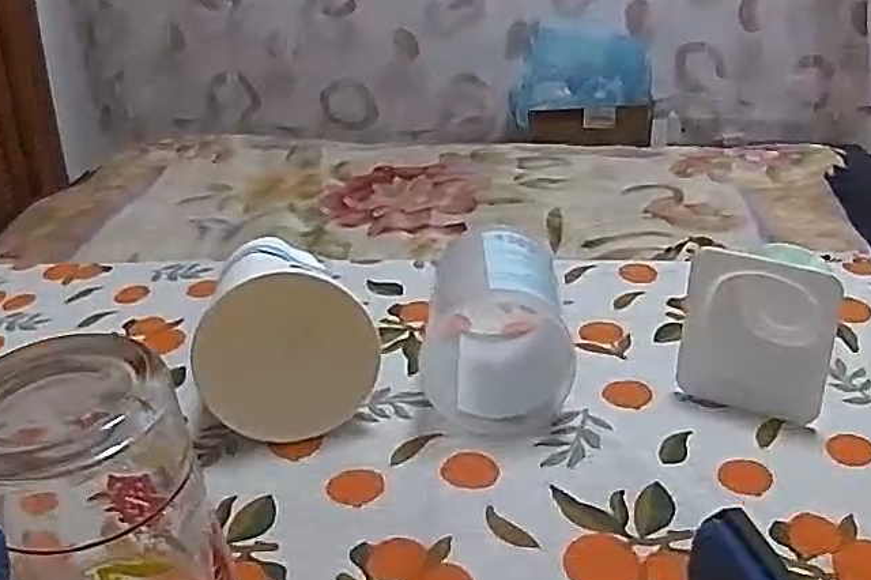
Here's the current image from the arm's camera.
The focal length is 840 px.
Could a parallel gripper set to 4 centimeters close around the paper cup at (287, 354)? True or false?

false

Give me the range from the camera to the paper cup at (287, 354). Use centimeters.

31.2 centimeters

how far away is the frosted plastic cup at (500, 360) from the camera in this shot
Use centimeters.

30.7 centimeters

